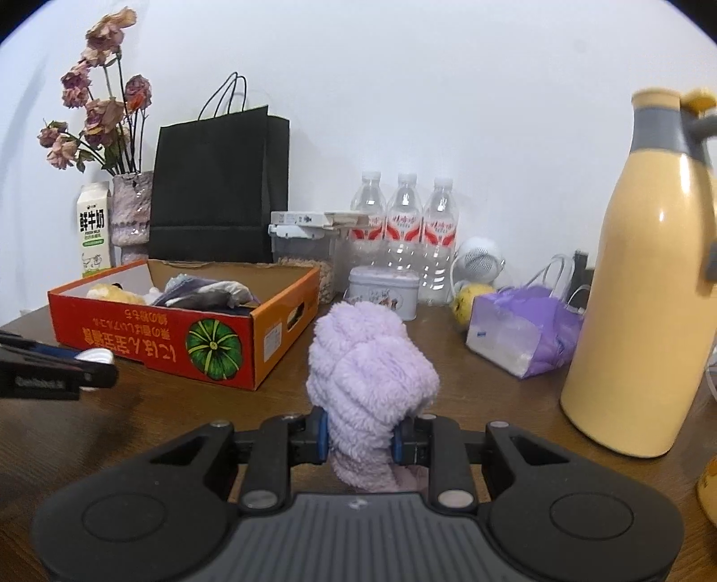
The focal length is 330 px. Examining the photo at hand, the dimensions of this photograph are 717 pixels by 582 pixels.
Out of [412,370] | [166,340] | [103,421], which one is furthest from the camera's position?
[166,340]

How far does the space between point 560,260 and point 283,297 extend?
53.2cm

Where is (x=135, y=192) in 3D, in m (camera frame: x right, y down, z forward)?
(-0.434, -0.253, 0.502)

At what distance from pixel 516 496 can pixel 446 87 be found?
64.7cm

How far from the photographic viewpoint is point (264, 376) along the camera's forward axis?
296mm

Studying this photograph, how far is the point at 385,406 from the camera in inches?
3.80

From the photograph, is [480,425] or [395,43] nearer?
[480,425]

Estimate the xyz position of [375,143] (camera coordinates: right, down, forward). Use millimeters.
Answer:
(29, -327, 541)

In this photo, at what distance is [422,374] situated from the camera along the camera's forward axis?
10.2 cm

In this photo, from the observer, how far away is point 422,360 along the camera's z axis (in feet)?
0.352

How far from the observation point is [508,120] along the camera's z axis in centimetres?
48.7

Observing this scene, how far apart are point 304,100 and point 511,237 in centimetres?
47.2

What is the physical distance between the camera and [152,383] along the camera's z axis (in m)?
0.271

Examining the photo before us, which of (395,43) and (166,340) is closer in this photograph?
(166,340)

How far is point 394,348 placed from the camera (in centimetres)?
10.9

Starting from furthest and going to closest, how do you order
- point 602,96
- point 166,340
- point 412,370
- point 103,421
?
point 602,96 > point 166,340 > point 103,421 > point 412,370

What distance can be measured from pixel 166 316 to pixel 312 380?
21.4 cm

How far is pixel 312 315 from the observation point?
437mm

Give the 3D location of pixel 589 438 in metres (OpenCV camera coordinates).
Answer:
(0.200, 0.100, 0.226)

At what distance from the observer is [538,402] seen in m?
0.287

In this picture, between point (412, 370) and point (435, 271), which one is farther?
point (435, 271)

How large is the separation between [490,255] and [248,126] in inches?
17.61

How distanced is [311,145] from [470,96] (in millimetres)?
315
